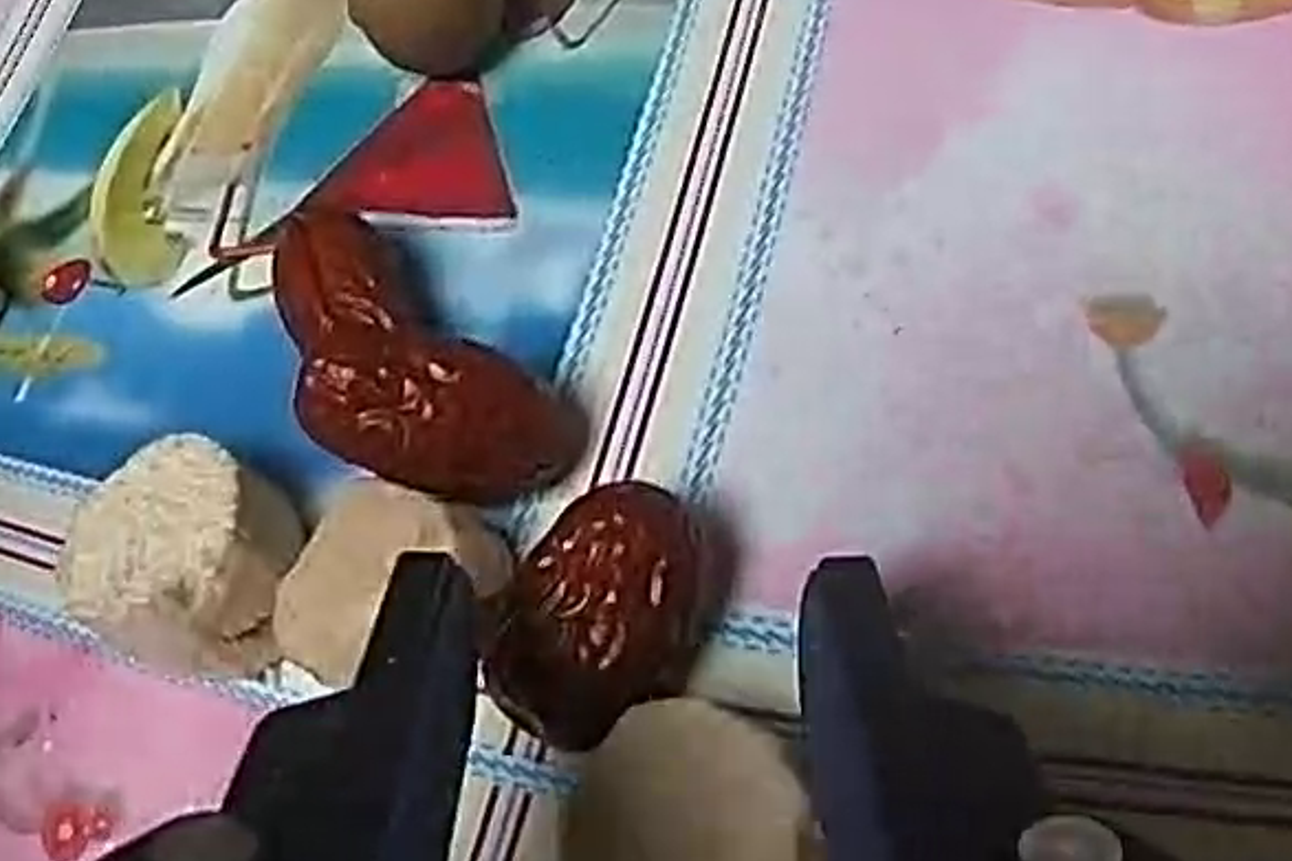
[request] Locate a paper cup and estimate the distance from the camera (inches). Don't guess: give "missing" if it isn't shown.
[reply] missing
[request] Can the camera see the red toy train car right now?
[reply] Nope.
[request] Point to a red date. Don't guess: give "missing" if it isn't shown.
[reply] (610, 604)
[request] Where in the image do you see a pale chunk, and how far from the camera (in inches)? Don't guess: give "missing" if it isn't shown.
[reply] (687, 813), 4.2 inches
